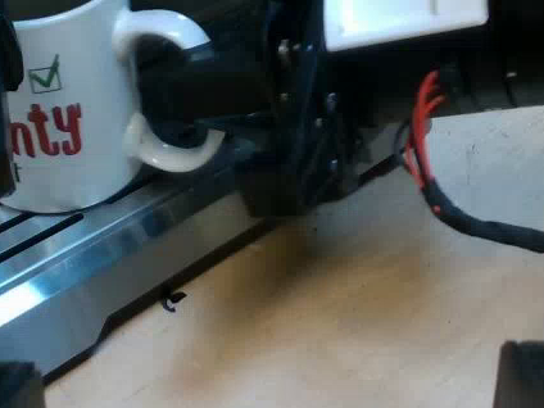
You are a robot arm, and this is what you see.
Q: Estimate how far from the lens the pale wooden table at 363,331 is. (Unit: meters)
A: It's about 0.376 meters away.
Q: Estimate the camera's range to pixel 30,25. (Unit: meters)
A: About 0.289 meters.
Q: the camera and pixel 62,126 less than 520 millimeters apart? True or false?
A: true
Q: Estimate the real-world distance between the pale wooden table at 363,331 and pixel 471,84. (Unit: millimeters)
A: About 163 millimeters apart.
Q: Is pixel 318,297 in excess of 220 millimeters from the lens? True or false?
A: true
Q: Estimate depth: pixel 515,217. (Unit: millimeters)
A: 441 millimeters, roughly.
